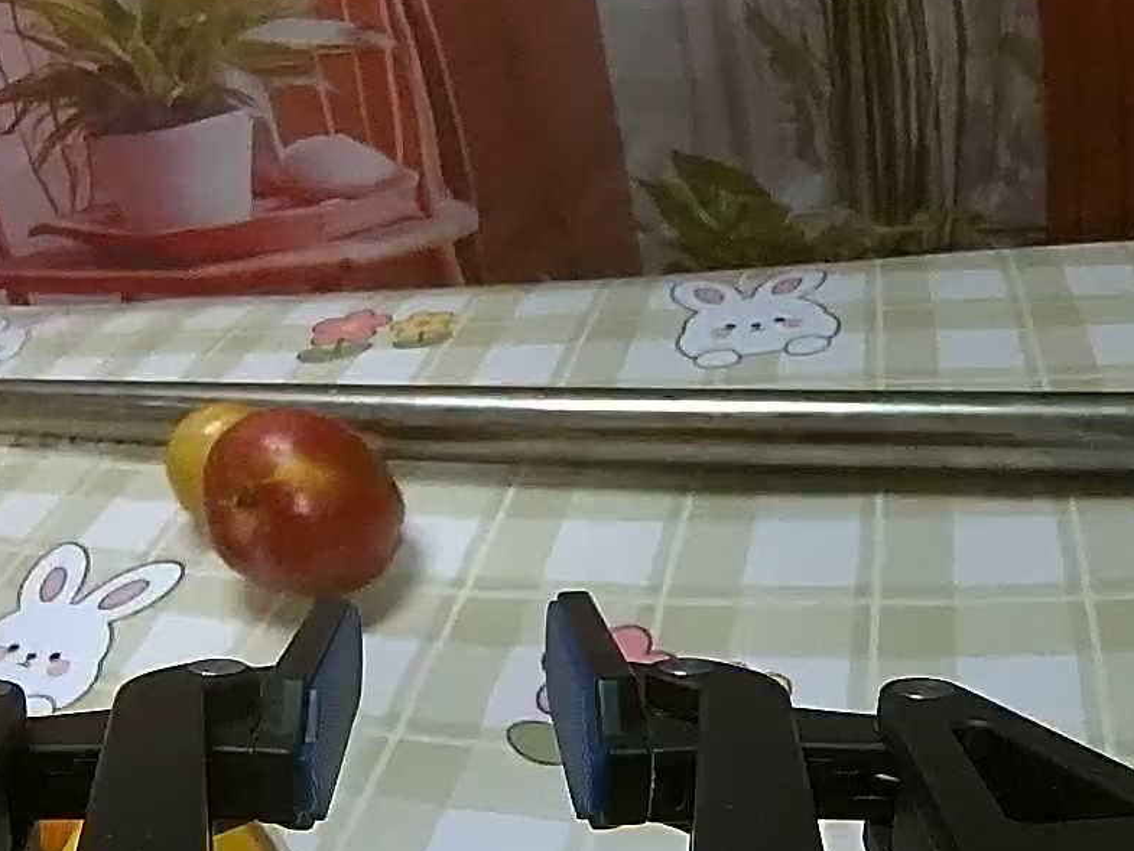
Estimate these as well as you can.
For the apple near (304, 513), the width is 2.7 in.
